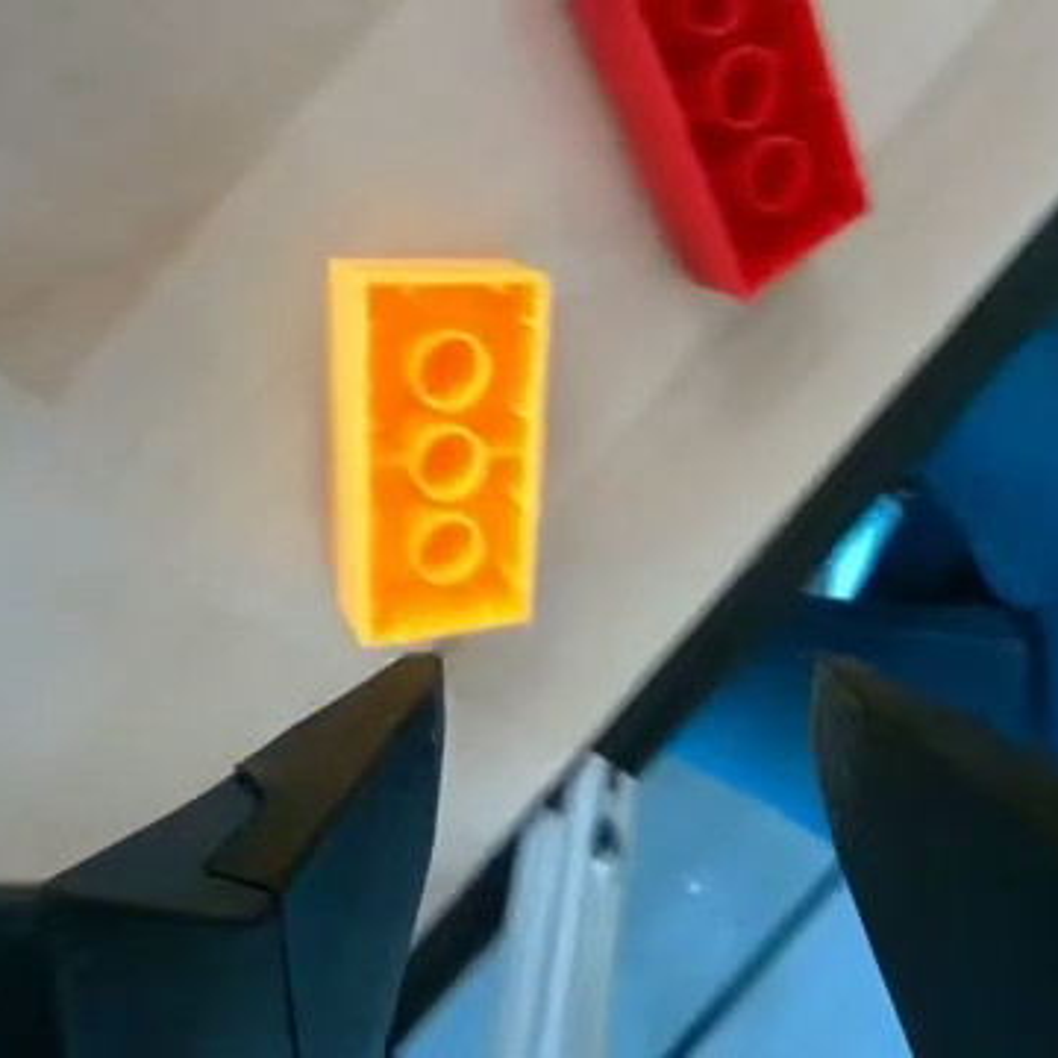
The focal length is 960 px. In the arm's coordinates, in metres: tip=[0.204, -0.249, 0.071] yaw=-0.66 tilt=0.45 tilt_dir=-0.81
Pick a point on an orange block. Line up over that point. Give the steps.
Orange block: pixel (442, 489)
Where the gripper would land: (443, 502)
Error right in the image ≈ 0.000 m
Error up in the image ≈ 0.002 m
Image right, in the arm's axes = (cos(yaw), sin(yaw)) = (cos(-0.66), sin(-0.66)) = (0.790, -0.613)
Image up, in the arm's axes = (-sin(yaw), cos(yaw)) = (0.613, 0.790)
Move = error right * image right + error up * image up = 0.000 * (0.790, -0.613) + 0.002 * (0.613, 0.790) = (0.001, 0.002) m
New position = tip + move = (0.204, -0.249) + (0.001, 0.002) = (0.205, -0.247) m
Distance to move = sqrt(0.001^2 + 0.002^2) = 0.002 m
Lined up before the move (within 0.02 m)? 0.002 < 0.02, so yes
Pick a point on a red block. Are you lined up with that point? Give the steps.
Red block: pixel (727, 133)
Where the gripper would land: (443, 502)
Error right in the image ≈ 0.057 m
Error up in the image ≈ 0.059 m
Image right, in the arm's axes = (cos(yaw), sin(yaw)) = (cos(-0.66), sin(-0.66)) = (0.790, -0.613)
Image up, in the arm's axes = (-sin(yaw), cos(yaw)) = (0.613, 0.790)
Move = error right * image right + error up * image up = 0.057 * (0.790, -0.613) + 0.059 * (0.613, 0.790) = (0.081, 0.012) m
New position = tip + move = (0.204, -0.249) + (0.081, 0.012) = (0.285, -0.237) m
Distance to move = sqrt(0.081^2 + 0.012^2) = 0.082 m
Lined up (within 0.02 m)? 0.082 >= 0.02, so no
